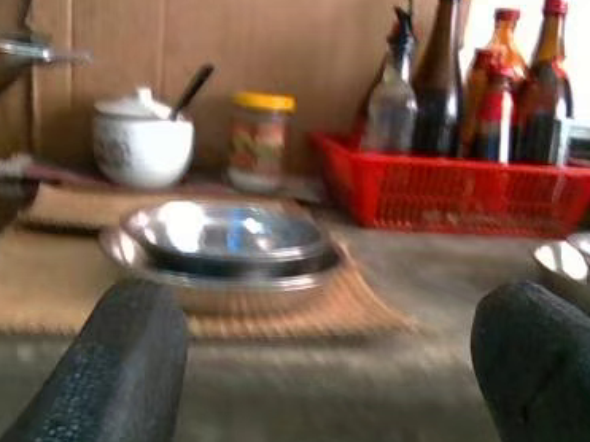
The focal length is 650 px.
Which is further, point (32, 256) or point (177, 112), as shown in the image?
point (177, 112)

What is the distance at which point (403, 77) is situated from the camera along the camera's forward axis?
2.266 ft

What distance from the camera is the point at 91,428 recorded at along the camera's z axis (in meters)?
0.061

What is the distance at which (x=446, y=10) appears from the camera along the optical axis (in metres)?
0.715

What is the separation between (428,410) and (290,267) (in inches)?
4.44

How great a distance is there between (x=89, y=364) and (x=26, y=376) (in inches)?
10.90

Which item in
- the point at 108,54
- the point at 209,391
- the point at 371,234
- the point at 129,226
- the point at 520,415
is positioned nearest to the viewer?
the point at 520,415

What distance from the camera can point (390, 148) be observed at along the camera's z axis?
698mm

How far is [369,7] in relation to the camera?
2.762 ft

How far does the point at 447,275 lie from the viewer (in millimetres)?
544

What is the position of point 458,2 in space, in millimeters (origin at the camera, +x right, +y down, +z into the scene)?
(176, -235, 714)

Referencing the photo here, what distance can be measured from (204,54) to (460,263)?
428 mm

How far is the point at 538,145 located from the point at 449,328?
379mm

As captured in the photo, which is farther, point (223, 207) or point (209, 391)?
point (223, 207)

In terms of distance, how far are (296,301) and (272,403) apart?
0.248 ft

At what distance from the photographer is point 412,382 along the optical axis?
1.163 feet

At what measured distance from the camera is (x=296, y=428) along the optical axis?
346mm

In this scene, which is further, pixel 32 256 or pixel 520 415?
pixel 32 256

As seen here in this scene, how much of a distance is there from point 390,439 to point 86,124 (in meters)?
0.608

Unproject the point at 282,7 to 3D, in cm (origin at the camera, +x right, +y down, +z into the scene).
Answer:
(-1.6, -26.7, 82.3)

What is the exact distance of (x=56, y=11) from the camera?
77.8cm

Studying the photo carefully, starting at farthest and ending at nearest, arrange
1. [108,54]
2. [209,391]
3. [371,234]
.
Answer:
[108,54] > [371,234] > [209,391]

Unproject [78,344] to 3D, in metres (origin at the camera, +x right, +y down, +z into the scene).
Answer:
(-0.026, 0.015, 0.076)
